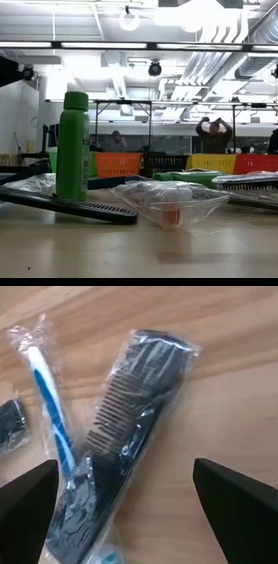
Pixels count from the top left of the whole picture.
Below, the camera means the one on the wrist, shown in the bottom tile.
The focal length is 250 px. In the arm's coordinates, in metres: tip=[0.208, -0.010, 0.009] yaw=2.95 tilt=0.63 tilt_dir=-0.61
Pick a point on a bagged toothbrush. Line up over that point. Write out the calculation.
Bagged toothbrush: at (49, 402)
Spot straight below the gripper: (154, 455)
Gap right in the image ≈ -0.067 m
Gap up in the image ≈ 0.027 m
Image right, in the arm's axes = (cos(yaw), sin(yaw)) = (cos(2.95), sin(2.95)) = (-0.982, 0.190)
Image up, in the arm's axes = (-sin(yaw), cos(yaw)) = (-0.190, -0.982)
Move = gap right * image right + gap up * image up = -0.067 * (-0.982, 0.190) + 0.027 * (-0.190, -0.982) = (0.061, -0.039) m
Goal = tip + move = (0.208, -0.010) + (0.061, -0.039) = (0.269, -0.049) m
Distance to move = sqrt(0.061^2 + (-0.039)^2) = 0.072 m
Lined up before moving (within 0.02 m)? 0.072 >= 0.02, so no
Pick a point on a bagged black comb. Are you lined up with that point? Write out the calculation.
Bagged black comb: at (121, 460)
Spot straight below the gripper: (154, 455)
Gap right in the image ≈ -0.013 m
Gap up in the image ≈ -0.001 m
Image right, in the arm's axes = (cos(yaw), sin(yaw)) = (cos(2.95), sin(2.95)) = (-0.982, 0.190)
Image up, in the arm's axes = (-sin(yaw), cos(yaw)) = (-0.190, -0.982)
Move = gap right * image right + gap up * image up = -0.013 * (-0.982, 0.190) + (-0.001) * (-0.190, -0.982) = (0.013, -0.001) m
Goal = tip + move = (0.208, -0.010) + (0.013, -0.001) = (0.221, -0.011) m
Distance to move = sqrt(0.013^2 + (-0.001)^2) = 0.013 m
Lined up (within 0.02 m)? 0.013 < 0.02, so yes
